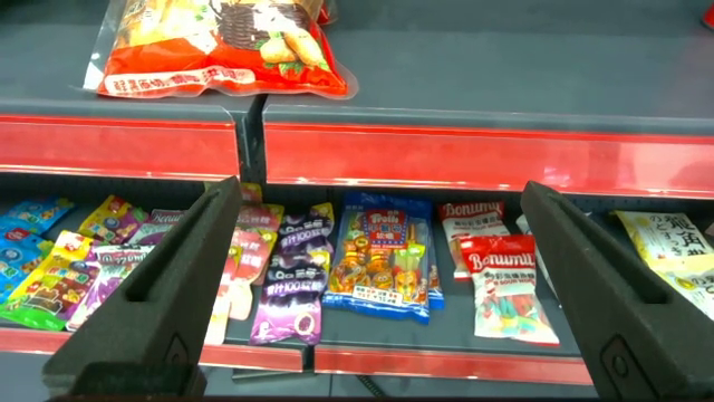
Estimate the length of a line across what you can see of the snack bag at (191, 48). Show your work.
True span ≈ 17.6 cm
Edge pixels: (95, 48), (329, 49)
Span in the image = sqrt((329 - 95)^2 + (49 - 48)^2) = 234 px
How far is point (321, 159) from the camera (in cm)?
24.6
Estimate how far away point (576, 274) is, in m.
0.097
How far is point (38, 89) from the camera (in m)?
0.264
